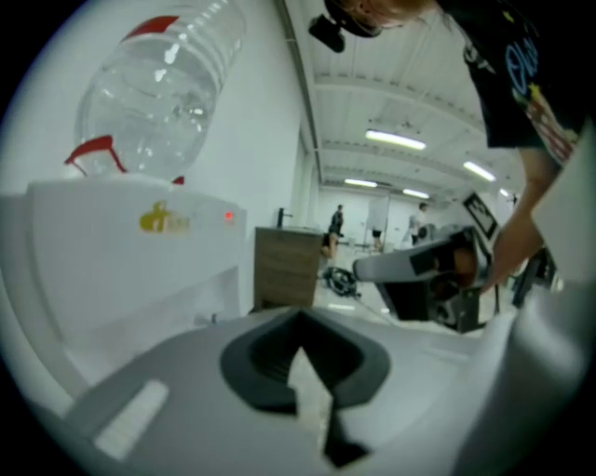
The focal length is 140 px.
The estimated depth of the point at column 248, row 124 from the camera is 65 cm.
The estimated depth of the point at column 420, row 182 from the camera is 419 cm.
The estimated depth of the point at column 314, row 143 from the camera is 308 cm.
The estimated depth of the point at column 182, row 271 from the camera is 13 cm.
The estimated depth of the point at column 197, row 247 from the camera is 15 cm.
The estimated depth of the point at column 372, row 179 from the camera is 459 cm.
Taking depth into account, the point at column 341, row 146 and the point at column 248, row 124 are 331 cm apart.
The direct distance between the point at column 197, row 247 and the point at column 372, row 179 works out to 569 cm.
